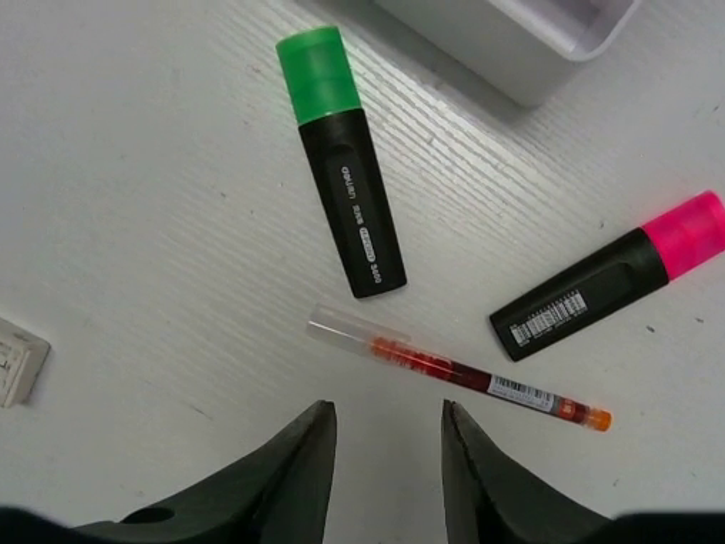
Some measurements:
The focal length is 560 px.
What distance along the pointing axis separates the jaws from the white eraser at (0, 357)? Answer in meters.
0.065 m in the pointing direction.

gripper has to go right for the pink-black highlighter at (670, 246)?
Yep.

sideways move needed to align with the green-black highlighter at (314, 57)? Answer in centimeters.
3.2 cm to the left, roughly.

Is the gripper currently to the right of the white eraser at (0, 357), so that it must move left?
Yep.

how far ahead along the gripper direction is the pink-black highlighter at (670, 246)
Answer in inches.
3.8 in.

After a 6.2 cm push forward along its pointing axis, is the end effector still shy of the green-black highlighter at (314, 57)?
Yep.

